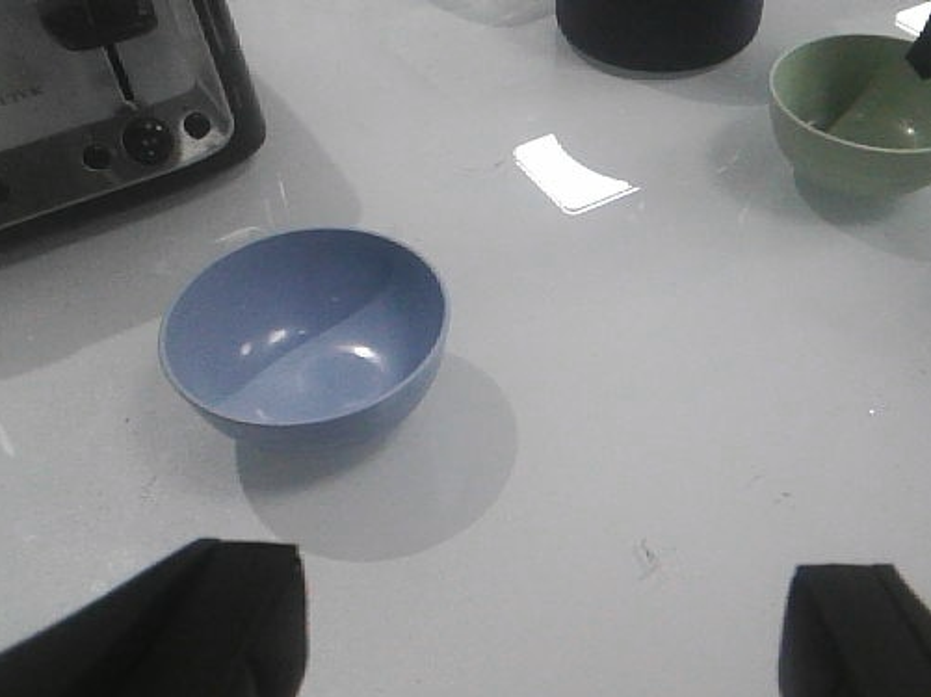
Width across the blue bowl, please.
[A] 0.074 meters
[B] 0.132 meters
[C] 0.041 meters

[B] 0.132 meters

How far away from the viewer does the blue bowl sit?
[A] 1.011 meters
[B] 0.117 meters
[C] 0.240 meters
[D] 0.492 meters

[D] 0.492 meters

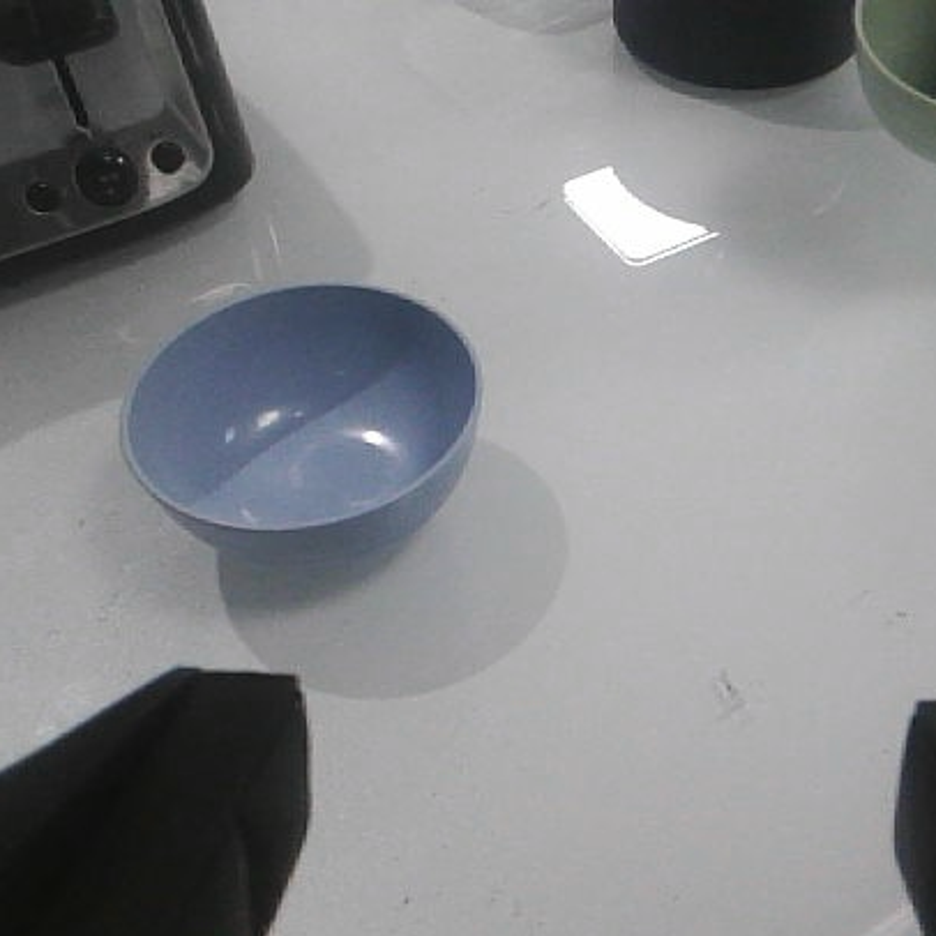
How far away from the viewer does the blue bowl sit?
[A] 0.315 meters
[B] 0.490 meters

[B] 0.490 meters

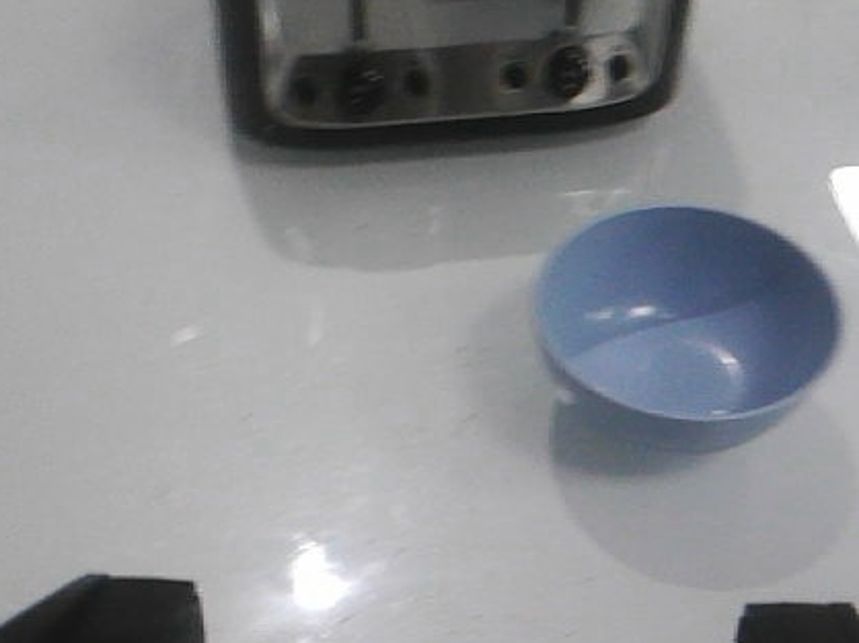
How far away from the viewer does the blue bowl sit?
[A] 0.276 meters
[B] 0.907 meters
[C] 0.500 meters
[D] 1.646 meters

[C] 0.500 meters

